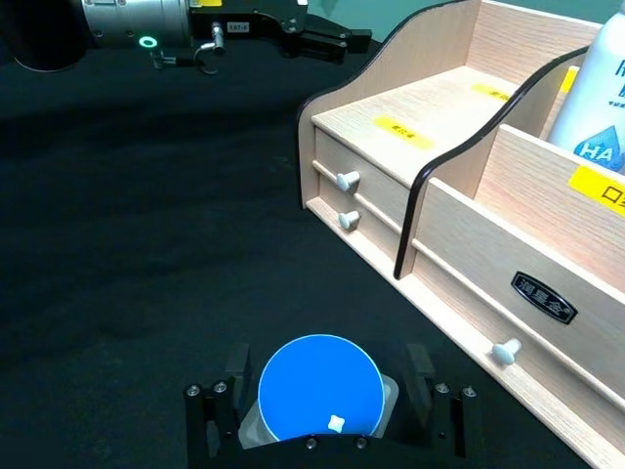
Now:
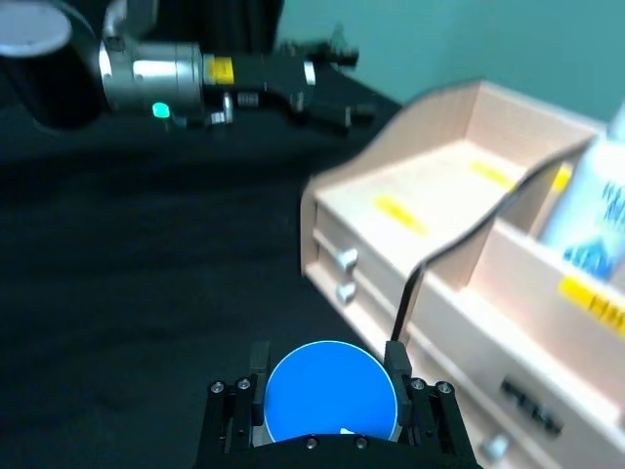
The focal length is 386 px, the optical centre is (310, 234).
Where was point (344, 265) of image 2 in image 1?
[346, 184]
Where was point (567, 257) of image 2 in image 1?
[578, 154]
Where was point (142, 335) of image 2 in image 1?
[142, 270]
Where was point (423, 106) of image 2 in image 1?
[422, 21]
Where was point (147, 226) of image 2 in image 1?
[143, 171]
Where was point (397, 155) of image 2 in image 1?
[397, 78]
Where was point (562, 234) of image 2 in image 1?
[571, 131]
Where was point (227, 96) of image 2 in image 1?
[216, 23]
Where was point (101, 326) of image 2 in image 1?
[100, 264]
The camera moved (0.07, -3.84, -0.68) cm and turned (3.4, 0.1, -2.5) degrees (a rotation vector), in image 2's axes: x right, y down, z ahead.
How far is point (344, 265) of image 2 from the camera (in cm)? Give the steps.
Match in image 1: (346, 184)
Lens distortion: small
Corrected for the turn = (346, 184) rotated by (-3.4, -0.1, 2.5) degrees = (347, 209)
Parallax in y = 209 - 265 = -56 px
Pixels from centre = 209 - 234 = -25 px
Depth = (focal length × move down - pixels from centre × move ahead) / parallax = (386 × (-3.84) - (-25) × (-0.68)) / (-56) = (-1482.24 - 17) / (-56) = -1499.24 / (-56) = 26.8 cm
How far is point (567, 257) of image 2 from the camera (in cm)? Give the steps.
Match in image 1: (578, 154)
Lens distortion: small
Corrected for the turn = (578, 154) rotated by (-3.4, -0.1, 2.5) degrees = (577, 189)
Parallax in y = 189 - 257 = -68 px
Pixels from centre = 189 - 234 = -45 px
Depth = (focal length × move down - pixels from centre × move ahead) / parallax = (386 × (-3.84) - (-45) × (-0.68)) / (-68) = (-1482.24 - 30.6) / (-68) = -1512.84 / (-68) = 22.2 cm
